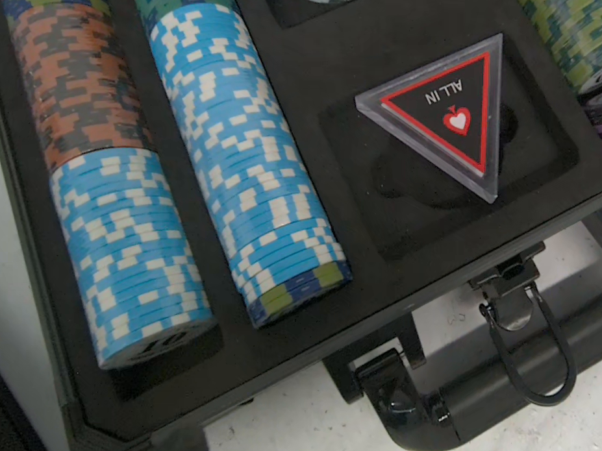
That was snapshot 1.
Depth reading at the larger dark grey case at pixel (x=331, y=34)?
18.7 centimetres
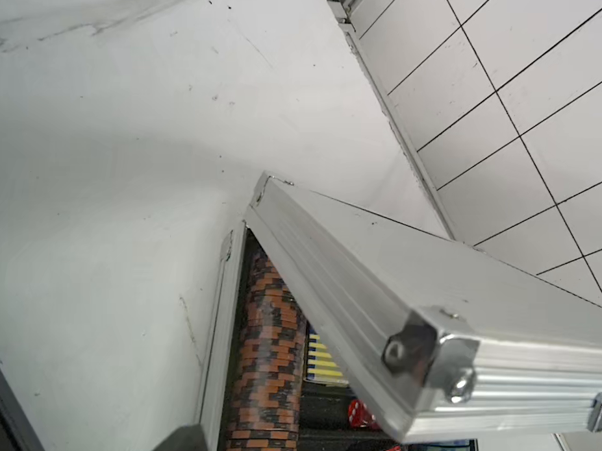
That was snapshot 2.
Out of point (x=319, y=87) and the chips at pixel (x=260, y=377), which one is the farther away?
Point (x=319, y=87)
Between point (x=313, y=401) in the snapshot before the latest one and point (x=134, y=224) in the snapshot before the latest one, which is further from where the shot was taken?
Point (x=313, y=401) in the snapshot before the latest one
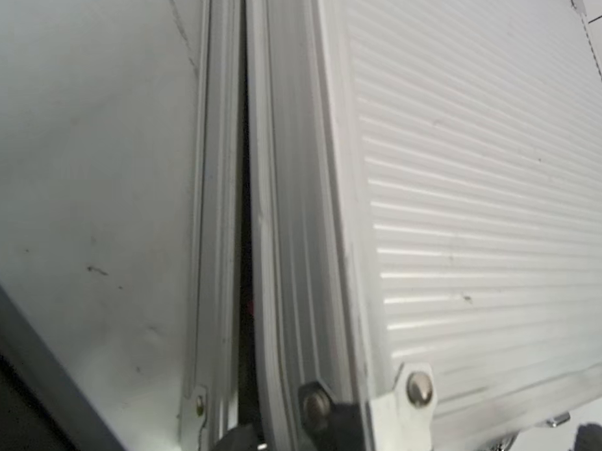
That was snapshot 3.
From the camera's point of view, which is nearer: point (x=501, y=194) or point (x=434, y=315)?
Point (x=434, y=315)
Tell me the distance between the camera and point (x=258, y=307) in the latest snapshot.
9.5 centimetres
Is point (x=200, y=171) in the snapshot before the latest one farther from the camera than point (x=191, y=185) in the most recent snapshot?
Yes
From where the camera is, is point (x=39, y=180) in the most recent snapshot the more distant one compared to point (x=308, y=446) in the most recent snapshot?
Yes
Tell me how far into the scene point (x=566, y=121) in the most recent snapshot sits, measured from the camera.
15.9 centimetres
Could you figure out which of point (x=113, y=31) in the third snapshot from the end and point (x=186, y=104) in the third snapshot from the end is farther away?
Point (x=113, y=31) in the third snapshot from the end
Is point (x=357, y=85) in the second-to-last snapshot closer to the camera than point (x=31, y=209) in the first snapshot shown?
No
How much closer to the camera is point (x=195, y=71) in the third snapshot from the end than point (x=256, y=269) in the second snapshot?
10.3 centimetres
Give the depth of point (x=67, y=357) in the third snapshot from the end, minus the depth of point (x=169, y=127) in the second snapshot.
-15.0 centimetres
